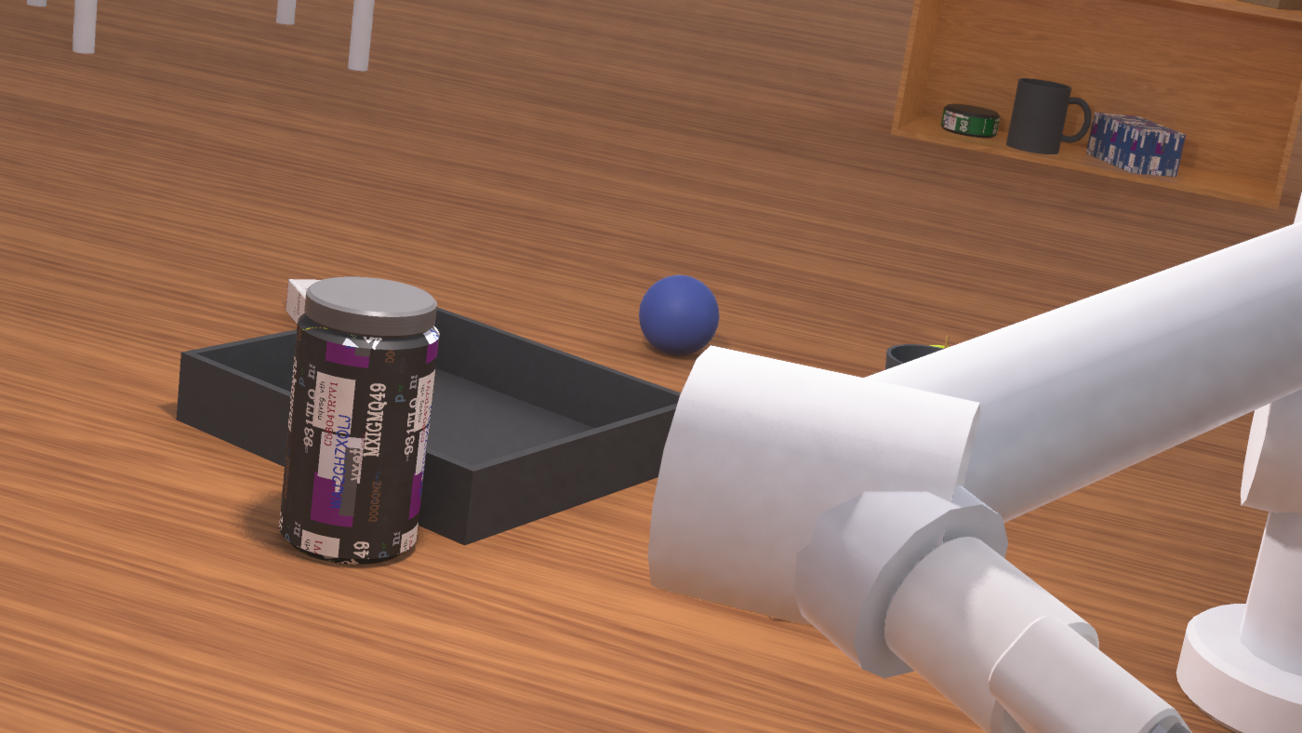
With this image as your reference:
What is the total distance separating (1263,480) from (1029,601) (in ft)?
1.238

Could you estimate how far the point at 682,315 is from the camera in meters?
1.580

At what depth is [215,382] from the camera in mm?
1280

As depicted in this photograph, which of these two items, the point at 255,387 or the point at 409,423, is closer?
the point at 409,423

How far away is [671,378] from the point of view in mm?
1557

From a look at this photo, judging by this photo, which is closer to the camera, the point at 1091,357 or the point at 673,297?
the point at 1091,357

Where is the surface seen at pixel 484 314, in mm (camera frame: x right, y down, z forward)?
(-142, -44, 1655)

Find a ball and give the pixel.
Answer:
(679,315)

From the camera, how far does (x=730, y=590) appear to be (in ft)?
2.567

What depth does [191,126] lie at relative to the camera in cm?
222.8

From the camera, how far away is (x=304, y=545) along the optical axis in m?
1.118

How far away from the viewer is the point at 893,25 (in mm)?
4292

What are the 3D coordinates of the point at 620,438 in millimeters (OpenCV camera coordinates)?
(-20, 47, 1280)

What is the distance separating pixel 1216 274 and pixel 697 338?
0.688 meters

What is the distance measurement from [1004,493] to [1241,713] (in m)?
0.325

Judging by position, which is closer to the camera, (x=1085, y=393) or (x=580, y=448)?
(x=1085, y=393)

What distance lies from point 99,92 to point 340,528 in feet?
4.555

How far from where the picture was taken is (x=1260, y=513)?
143.7 centimetres

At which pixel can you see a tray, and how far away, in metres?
[468,422], 1.377 metres
